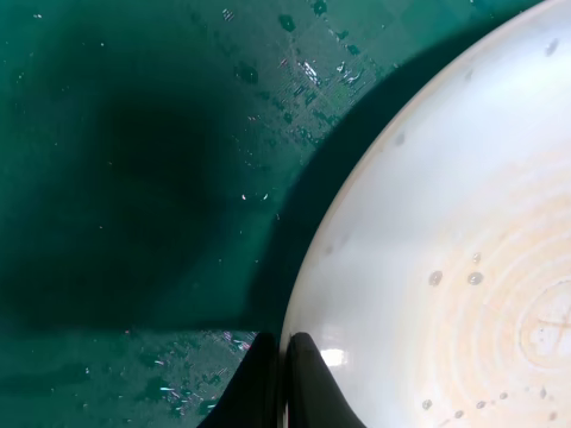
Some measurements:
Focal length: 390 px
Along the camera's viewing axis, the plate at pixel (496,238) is 11 centimetres out.
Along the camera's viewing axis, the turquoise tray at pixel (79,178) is 9 centimetres out.
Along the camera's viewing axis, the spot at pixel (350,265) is 10 centimetres out.
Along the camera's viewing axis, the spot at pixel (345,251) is 10 centimetres out.
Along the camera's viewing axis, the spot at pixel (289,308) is 10 centimetres out.
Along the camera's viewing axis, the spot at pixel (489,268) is 11 centimetres out.
